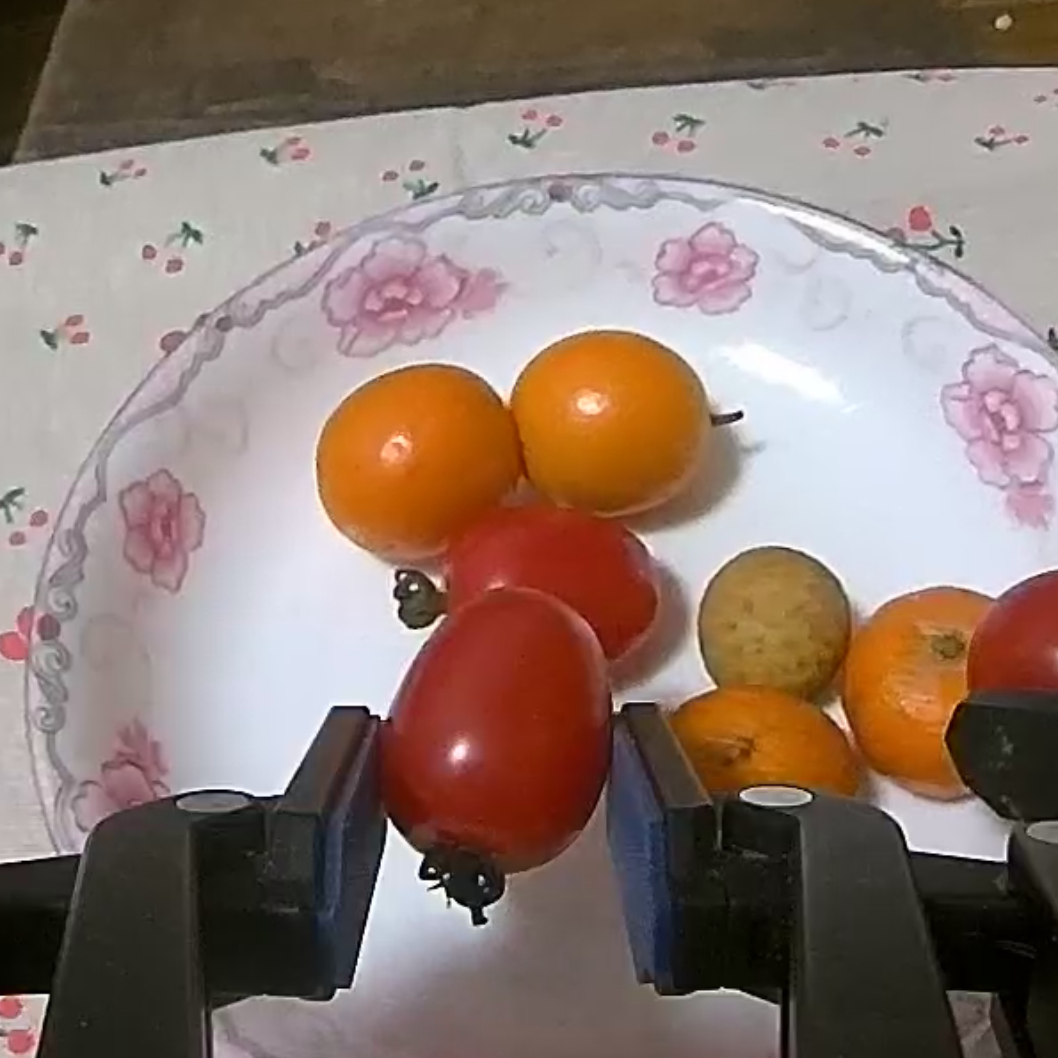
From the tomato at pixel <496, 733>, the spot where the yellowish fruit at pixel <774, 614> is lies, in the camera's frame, 1.7 inches right, 0.2 inches up and 2.4 inches forward.
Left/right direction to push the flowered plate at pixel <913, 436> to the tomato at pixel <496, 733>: left.
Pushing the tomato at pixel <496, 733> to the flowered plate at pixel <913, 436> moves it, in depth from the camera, farther
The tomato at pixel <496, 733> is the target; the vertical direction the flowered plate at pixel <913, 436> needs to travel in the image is down.
